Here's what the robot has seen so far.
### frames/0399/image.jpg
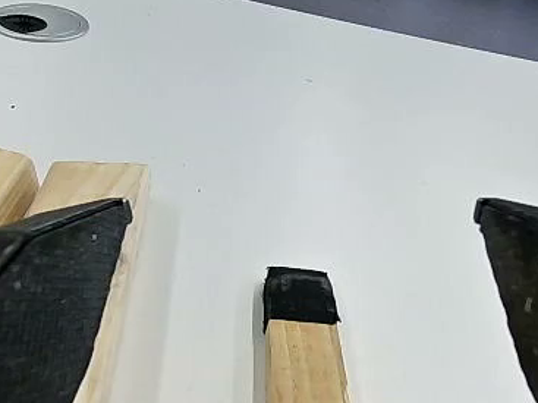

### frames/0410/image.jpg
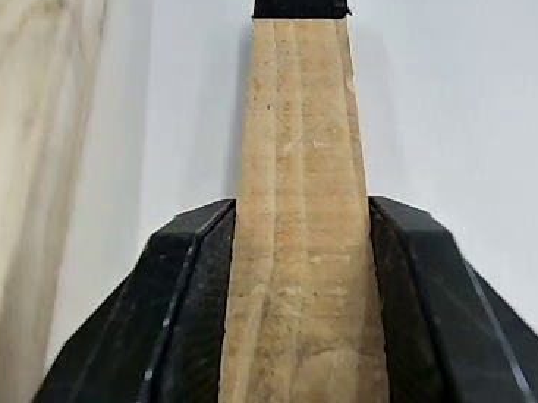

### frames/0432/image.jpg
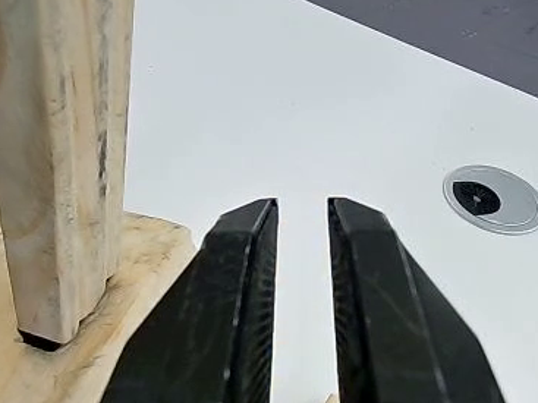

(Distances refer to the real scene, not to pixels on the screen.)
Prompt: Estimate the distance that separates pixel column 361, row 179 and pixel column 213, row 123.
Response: Approximately 0.113 m.

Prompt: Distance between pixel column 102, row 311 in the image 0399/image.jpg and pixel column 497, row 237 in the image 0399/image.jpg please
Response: I'd say 0.079 m.

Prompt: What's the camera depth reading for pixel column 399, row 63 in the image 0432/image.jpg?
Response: 0.379 m from the camera.

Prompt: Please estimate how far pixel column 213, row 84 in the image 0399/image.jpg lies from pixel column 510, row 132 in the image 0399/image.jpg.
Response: Best guess: 0.225 m.

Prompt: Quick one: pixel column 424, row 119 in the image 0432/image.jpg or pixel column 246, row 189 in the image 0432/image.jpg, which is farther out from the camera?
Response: Pixel column 424, row 119 in the image 0432/image.jpg, I'd say.

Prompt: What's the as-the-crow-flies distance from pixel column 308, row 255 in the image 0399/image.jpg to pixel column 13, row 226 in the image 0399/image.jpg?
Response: Straight line: 0.140 m.

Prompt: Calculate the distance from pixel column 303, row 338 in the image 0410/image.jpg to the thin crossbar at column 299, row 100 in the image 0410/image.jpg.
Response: My estimate is 0.060 m.

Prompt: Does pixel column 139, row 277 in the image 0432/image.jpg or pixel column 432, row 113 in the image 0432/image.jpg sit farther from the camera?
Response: Pixel column 432, row 113 in the image 0432/image.jpg is further.

